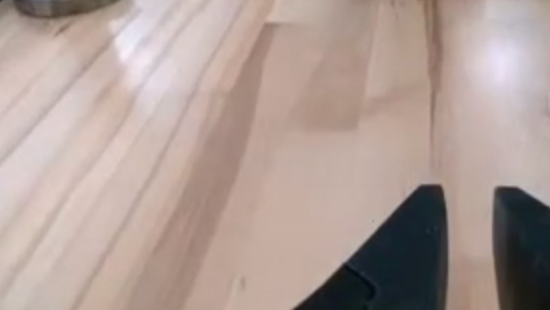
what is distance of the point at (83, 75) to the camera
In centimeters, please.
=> Close to 50.9 centimetres.
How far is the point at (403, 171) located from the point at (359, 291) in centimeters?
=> Around 31.1 centimetres.
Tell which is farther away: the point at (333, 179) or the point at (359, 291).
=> The point at (333, 179) lies farther out.
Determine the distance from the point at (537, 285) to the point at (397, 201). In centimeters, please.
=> Looks like 28.3 centimetres.
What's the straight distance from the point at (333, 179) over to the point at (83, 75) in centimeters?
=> Just about 22.8 centimetres.
